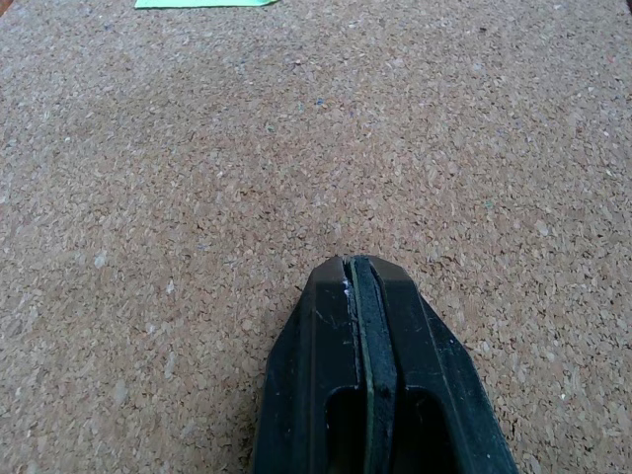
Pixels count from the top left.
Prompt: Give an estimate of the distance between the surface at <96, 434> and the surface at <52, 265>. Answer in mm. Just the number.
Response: 52

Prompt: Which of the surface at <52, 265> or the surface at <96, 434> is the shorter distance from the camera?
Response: surface at <96, 434>

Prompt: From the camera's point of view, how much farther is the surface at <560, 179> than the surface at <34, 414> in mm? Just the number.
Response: 21

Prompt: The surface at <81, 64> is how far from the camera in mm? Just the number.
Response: 154

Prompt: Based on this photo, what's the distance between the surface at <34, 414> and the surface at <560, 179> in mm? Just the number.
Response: 159

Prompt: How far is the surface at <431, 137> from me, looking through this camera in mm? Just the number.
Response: 127

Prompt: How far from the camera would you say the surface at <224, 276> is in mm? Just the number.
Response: 109

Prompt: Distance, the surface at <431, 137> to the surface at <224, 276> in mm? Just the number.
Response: 79

